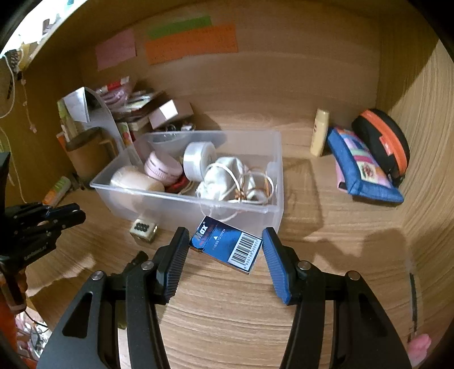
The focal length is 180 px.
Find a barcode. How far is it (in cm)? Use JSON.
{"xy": [244, 251], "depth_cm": 11.1}
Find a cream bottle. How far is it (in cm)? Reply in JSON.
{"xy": [319, 136], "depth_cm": 30.3}
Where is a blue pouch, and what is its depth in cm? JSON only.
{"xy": [360, 167], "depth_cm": 20.1}
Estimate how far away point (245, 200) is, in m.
0.189
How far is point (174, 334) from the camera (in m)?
0.125
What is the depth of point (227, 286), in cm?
16.6
